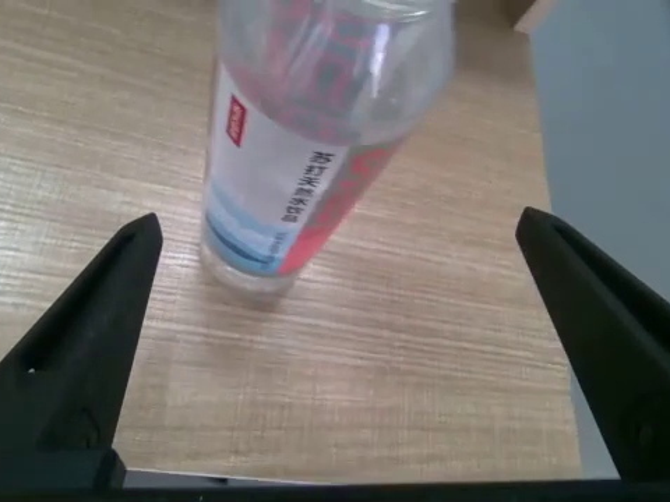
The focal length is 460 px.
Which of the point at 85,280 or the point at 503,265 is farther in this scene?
the point at 503,265

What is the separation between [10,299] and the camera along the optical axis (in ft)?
0.68

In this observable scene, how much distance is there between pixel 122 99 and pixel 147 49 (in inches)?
1.45

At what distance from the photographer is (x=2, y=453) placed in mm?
61

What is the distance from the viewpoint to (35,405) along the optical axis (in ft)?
0.22

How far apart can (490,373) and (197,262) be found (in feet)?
0.56

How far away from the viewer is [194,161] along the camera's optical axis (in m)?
0.25

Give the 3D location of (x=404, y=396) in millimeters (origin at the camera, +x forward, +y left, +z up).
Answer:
(244, -36, -76)

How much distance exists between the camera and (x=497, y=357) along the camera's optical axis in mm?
265

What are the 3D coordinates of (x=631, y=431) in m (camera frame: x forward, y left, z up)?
(0.088, -0.054, -0.033)

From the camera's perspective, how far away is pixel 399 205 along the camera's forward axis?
0.27 meters

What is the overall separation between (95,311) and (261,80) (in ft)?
0.20

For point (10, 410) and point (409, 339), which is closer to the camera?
point (10, 410)

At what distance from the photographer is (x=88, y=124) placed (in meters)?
0.24

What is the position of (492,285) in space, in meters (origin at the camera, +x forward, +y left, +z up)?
(0.279, -0.092, -0.020)

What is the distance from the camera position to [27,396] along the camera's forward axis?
0.225 ft

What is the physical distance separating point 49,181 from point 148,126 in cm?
6.0

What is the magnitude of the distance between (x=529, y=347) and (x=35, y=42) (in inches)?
13.01

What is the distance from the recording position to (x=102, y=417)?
8.3 cm

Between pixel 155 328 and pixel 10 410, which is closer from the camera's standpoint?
pixel 10 410

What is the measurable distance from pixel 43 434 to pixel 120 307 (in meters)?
0.03
